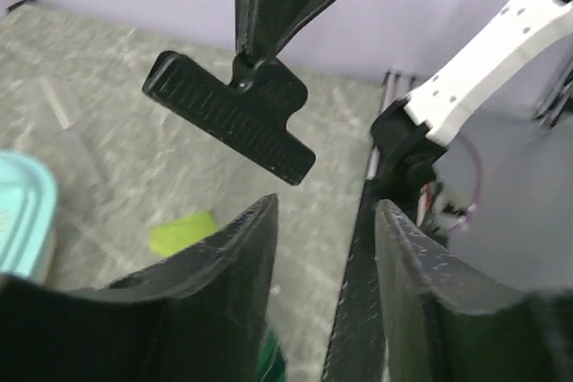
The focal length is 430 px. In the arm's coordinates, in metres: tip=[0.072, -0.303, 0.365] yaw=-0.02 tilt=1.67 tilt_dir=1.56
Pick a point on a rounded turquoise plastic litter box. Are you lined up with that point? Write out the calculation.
Rounded turquoise plastic litter box: at (26, 181)
Spot straight below the gripper: below the picture
Error right in the picture ≈ -0.280 m
Error up in the picture ≈ 0.182 m
Picture right, in the arm's axes = (cos(yaw), sin(yaw)) = (cos(-0.02), sin(-0.02)) = (1.000, -0.020)
Picture up, in the arm's axes = (-sin(yaw), cos(yaw)) = (0.020, 1.000)
Move = error right × picture right + error up × picture up = -0.280 × (1.000, -0.020) + 0.182 × (0.020, 1.000) = (-0.276, 0.188) m
Goal = tip + move = (0.072, -0.303) + (-0.276, 0.188) = (-0.204, -0.115) m
Length of the move = √((-0.276)² + 0.188²) = 0.334 m
Lined up (within 0.02 m)? 0.334 ≥ 0.02, so no
